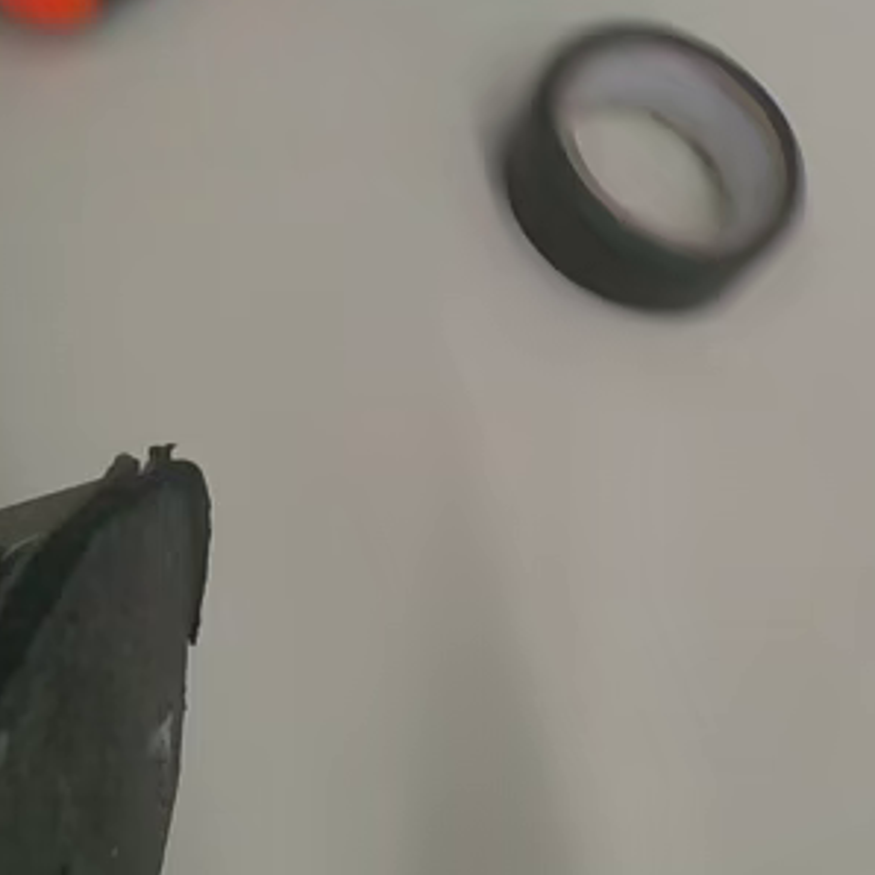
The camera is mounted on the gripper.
need width of the black tape roll at (659, 71)
Use millimetres. Roughly is fine. Approximately 47 mm.
